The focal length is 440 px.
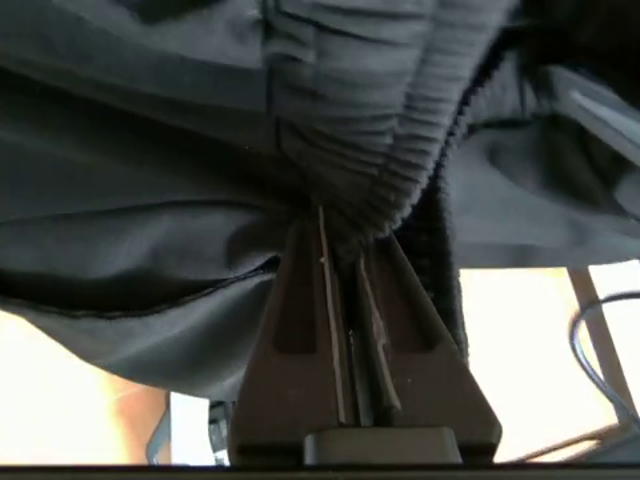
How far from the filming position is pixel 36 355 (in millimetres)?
1103

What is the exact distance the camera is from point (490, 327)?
133.4 centimetres

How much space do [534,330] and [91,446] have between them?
131.3cm

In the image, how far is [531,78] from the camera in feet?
0.525

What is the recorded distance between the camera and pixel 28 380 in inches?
43.03

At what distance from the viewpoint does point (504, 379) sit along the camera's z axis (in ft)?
4.345

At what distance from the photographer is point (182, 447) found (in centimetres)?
91.2

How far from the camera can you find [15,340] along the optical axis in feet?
3.594

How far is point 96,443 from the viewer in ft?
3.633

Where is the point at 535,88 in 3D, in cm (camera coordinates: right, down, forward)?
(7.9, -5.6, 16.1)

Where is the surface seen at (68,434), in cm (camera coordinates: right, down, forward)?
(-65.1, 50.3, 109.7)

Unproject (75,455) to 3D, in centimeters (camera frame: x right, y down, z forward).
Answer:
(-60.6, 53.5, 105.0)

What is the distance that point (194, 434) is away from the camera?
0.918 m
